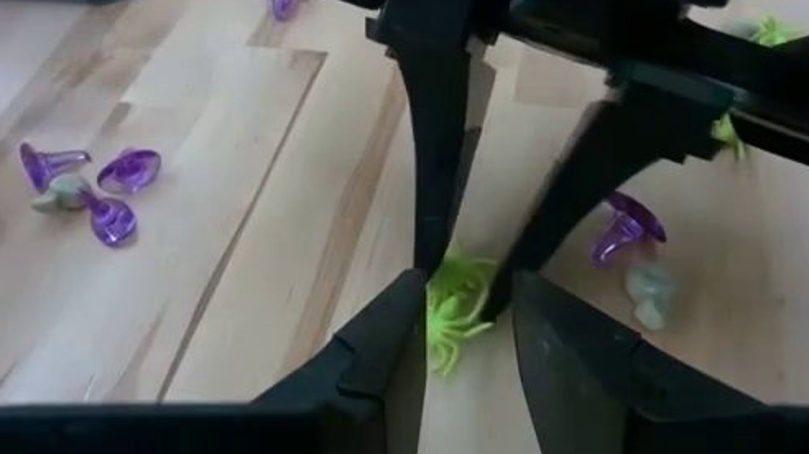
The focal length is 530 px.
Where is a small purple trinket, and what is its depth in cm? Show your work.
Location: (127, 176)
Edge pixels: (111, 192), (151, 151)
Size in the image = √((151 − 111)² + (192 − 151)²) = 57 px
True size ≈ 2.2 cm
Depth = focal length × true size ÷ size in the image = 530 × 2.2 ÷ 57 = 20.5 cm
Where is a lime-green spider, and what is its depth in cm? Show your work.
Location: (459, 285)
Edge pixels: (456, 365), (462, 255)
Size in the image = √((462 − 456)² + (365 − 255)²) = 110 px
True size ≈ 3.5 cm
Depth = focal length × true size ÷ size in the image = 530 × 3.5 ÷ 110 = 16.9 cm
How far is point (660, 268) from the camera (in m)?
0.170
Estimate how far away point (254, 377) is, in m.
0.162
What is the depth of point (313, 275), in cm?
18.0
